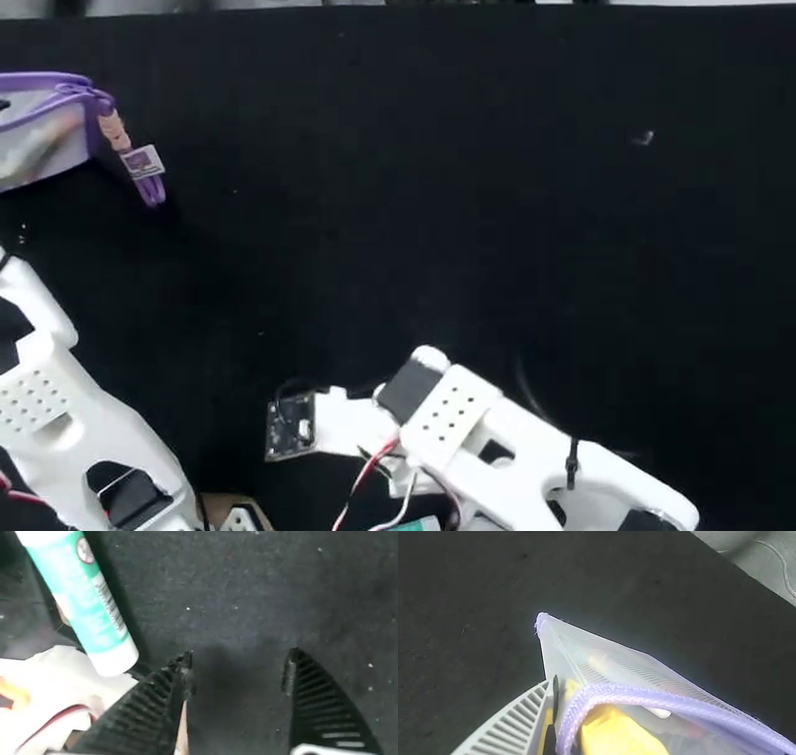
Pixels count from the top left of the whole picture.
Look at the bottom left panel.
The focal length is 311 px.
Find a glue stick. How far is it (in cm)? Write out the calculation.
Pixel: (75, 576)
Edge pixels: (45, 582), (94, 559)
Size in the image = √((94 − 45)² + (582 − 559)²) = 54 px
Physical size ≈ 1.9 cm
Distance = focal length × physical size ÷ size in the image = 311 × 1.9 ÷ 54 = 10.9 cm
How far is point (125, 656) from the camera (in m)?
0.13
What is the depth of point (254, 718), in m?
0.16
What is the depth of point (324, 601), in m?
0.12
